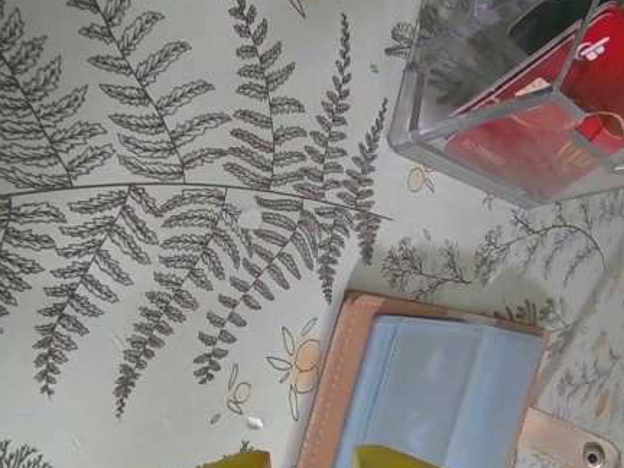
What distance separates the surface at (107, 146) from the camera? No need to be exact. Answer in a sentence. Measured from the camera, the surface at (107, 146) is 11 cm away.
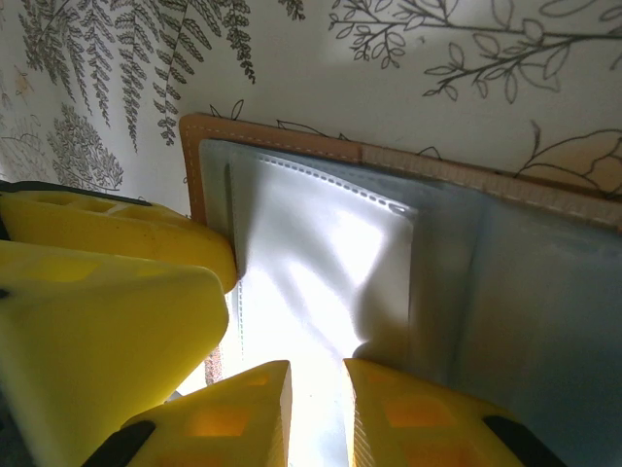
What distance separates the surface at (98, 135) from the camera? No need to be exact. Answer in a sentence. Measured from the camera, the surface at (98, 135) is 15 cm away.
